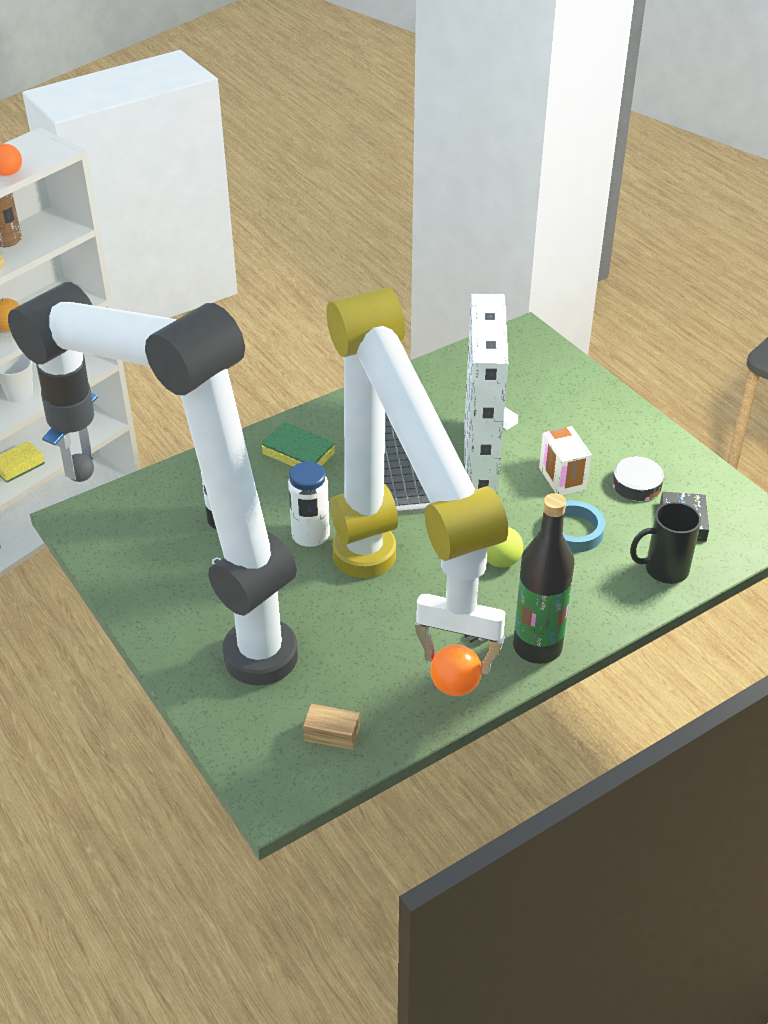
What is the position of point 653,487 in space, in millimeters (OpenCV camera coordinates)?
(458, -42, 2230)

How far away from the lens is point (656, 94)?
16.044 feet

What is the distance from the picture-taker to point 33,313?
179.9 centimetres

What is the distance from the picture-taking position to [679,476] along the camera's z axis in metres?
2.298

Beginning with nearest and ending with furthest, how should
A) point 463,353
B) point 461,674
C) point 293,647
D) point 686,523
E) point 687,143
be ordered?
point 461,674
point 293,647
point 686,523
point 463,353
point 687,143

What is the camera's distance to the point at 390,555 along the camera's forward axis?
211.2 centimetres

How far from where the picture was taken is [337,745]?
1.872m

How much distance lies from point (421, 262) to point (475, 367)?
1.388 meters

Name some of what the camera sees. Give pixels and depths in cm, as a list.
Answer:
- can (637, 479): 224.0 cm
- block (331, 726): 185.9 cm

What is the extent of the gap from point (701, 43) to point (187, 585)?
3425mm

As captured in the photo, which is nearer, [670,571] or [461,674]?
[461,674]

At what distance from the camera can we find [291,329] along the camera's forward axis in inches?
156.10

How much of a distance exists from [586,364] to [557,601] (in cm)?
77.3

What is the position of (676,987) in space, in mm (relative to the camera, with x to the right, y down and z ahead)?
(429, 697, 1925)

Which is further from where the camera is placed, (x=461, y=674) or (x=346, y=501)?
(x=346, y=501)

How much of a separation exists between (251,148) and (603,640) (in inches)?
128.49

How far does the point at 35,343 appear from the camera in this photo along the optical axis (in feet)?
5.969

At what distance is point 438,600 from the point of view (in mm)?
1823
